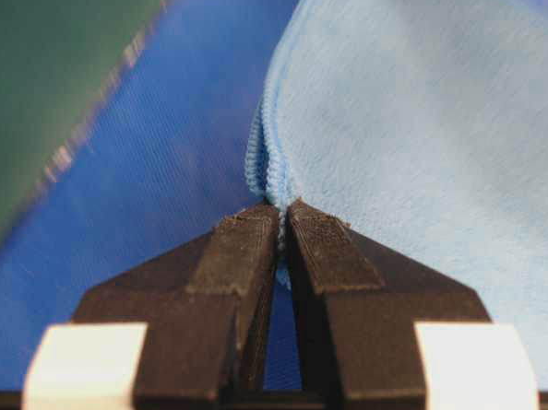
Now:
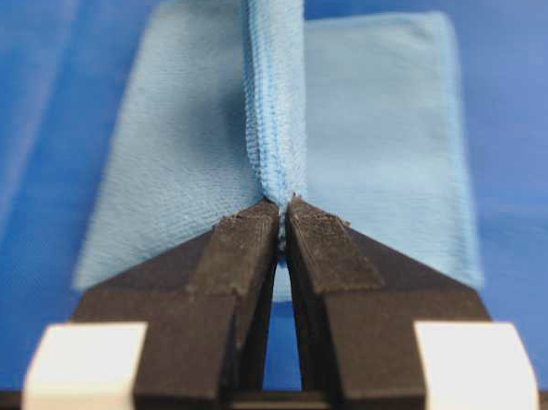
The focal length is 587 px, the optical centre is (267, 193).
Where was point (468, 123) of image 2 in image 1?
out of view
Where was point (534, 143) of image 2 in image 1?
out of view
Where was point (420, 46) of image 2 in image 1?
out of view
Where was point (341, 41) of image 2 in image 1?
out of view
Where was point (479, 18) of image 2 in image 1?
out of view
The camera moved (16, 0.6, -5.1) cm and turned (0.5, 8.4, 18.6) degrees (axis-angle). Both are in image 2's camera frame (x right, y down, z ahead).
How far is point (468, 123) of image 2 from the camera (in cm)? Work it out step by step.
Match in image 1: out of view, so can't triangulate
Depth ≈ 25.6 cm
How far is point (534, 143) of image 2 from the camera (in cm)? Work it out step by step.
Match in image 1: out of view, so can't triangulate
Depth ≈ 24.9 cm
